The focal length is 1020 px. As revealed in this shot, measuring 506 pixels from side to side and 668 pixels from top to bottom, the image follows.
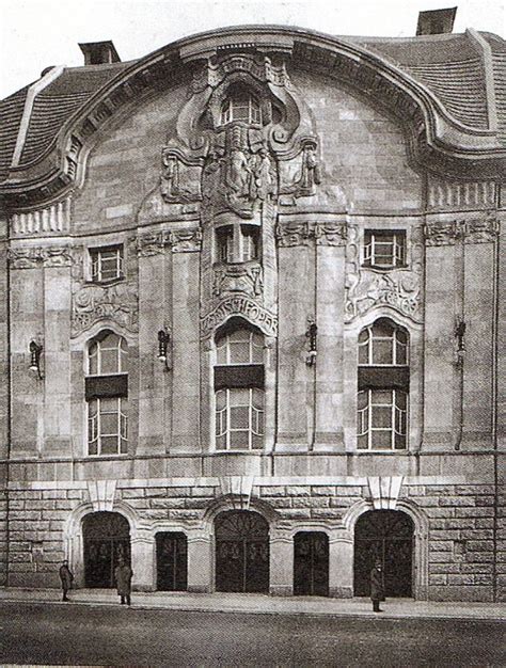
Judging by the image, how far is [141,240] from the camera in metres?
28.5

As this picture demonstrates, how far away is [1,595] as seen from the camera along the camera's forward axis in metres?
27.2

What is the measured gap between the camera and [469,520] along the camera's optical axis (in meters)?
26.3

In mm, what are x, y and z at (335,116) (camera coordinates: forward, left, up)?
(28109, -2281, 5989)

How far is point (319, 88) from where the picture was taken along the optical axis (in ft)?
92.5

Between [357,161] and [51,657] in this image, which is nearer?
[51,657]

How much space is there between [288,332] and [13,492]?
895 centimetres

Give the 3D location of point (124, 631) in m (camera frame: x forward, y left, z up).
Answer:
(21.72, 2.74, -6.33)

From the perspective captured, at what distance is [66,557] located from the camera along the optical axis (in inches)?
1093

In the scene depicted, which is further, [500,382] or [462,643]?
[500,382]

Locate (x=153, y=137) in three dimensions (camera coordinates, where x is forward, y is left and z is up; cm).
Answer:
(2877, 282, 556)

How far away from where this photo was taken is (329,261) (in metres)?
27.5

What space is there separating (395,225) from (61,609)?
43.3 feet

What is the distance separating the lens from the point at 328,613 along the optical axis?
24.0m

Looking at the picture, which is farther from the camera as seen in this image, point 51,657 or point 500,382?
point 500,382

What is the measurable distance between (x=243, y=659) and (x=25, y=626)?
5963mm

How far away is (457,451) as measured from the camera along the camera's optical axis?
26641mm

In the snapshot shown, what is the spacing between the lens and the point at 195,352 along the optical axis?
27688 millimetres

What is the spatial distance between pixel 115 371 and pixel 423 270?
8965 millimetres

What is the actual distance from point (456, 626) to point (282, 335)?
900 centimetres

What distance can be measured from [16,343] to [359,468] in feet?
34.0
